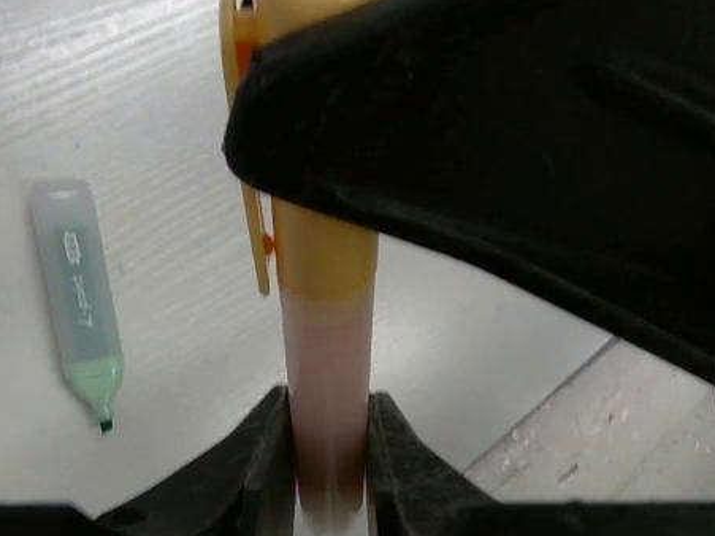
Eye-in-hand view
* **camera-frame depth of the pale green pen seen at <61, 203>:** 24.5 cm
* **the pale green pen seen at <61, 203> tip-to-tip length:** 10.5 cm
